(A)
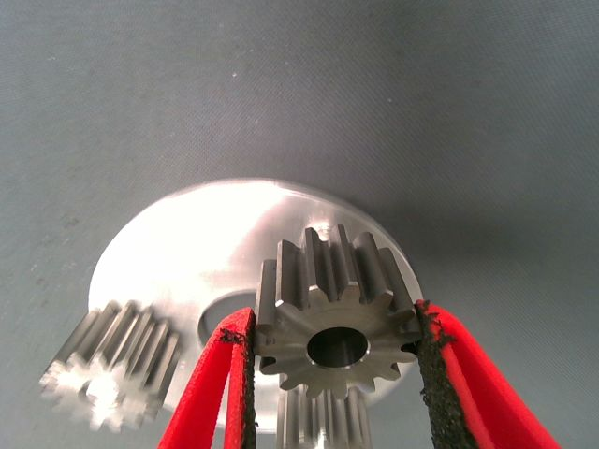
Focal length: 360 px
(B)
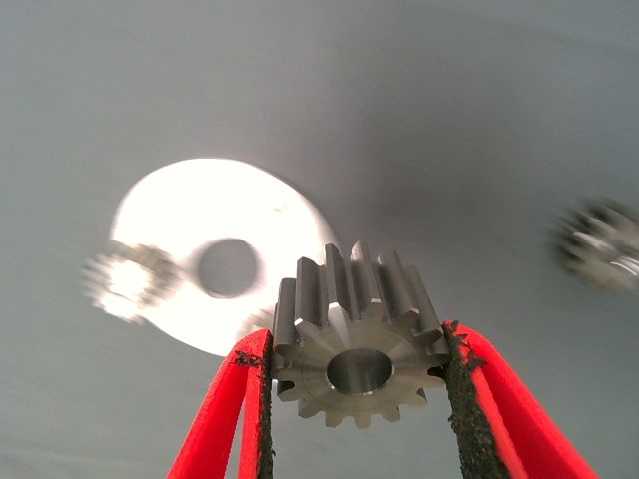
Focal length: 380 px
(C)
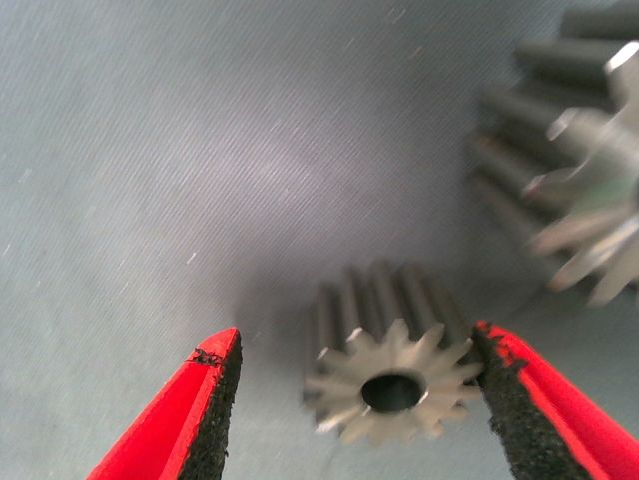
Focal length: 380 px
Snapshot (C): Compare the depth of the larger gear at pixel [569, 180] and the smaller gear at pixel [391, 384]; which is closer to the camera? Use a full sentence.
The nearer to the camera, of the larger gear at pixel [569, 180] and the smaller gear at pixel [391, 384], is the larger gear.
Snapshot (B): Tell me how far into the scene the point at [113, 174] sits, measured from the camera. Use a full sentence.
The point at [113, 174] appears at a camera distance of 22.5 cm.
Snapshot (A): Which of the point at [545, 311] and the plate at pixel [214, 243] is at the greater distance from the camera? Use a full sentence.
Comparing how far the point at [545, 311] and the plate at pixel [214, 243] are from the camera, the farther is the point at [545, 311].
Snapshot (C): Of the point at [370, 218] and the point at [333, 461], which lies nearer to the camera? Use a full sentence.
Of the two, the point at [370, 218] and the point at [333, 461], the one nearest the camera is the point at [370, 218].
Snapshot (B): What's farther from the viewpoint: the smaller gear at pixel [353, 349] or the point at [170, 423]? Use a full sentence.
Of the pair the smaller gear at pixel [353, 349] and the point at [170, 423], the one farther out is the point at [170, 423].
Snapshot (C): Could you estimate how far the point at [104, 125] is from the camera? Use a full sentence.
The range from the camera to the point at [104, 125] is 8.0 cm.
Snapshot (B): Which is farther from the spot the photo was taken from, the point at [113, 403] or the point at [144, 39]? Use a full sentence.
Given the point at [113, 403] and the point at [144, 39], the farther one from the lens is the point at [113, 403].
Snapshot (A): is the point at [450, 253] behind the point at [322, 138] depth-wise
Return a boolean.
True
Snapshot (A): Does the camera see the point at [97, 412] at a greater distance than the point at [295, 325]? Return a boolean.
True
